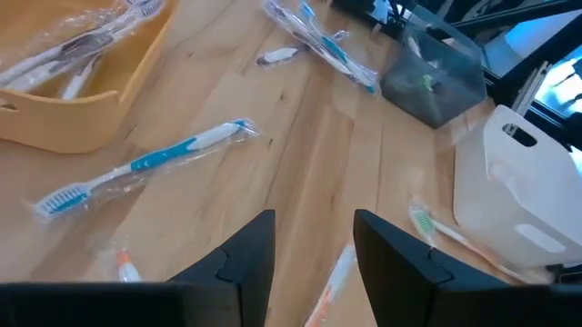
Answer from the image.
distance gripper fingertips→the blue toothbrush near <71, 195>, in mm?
Close to 195mm.
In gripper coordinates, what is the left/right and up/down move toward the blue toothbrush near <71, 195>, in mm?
Move the gripper 169mm to the left and 35mm down.
